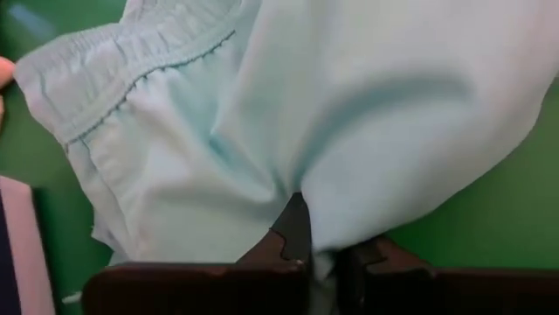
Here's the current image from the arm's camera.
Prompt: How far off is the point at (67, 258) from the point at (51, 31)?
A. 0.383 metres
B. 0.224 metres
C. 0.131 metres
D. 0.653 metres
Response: B. 0.224 metres

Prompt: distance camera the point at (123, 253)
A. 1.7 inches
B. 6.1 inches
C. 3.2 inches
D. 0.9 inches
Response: B. 6.1 inches

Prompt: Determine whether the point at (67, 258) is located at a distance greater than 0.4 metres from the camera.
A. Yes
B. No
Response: B. No

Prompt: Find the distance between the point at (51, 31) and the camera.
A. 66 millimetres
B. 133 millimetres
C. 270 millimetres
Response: C. 270 millimetres

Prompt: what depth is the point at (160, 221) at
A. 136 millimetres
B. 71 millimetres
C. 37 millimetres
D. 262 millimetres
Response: A. 136 millimetres

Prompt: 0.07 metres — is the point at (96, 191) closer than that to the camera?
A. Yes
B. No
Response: B. No

